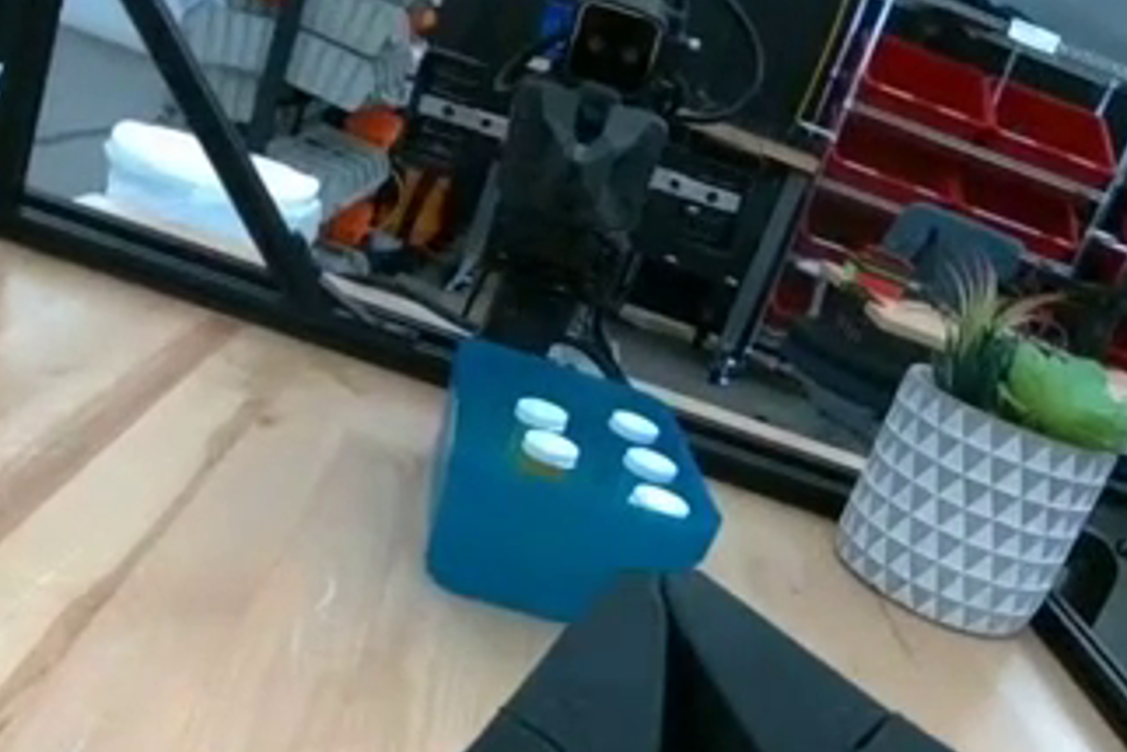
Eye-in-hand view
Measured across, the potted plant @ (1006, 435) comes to 5 in.
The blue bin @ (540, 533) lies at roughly 19 in from the camera.
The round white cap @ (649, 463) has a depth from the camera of 22 in.
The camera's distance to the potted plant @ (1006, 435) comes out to 25 in.
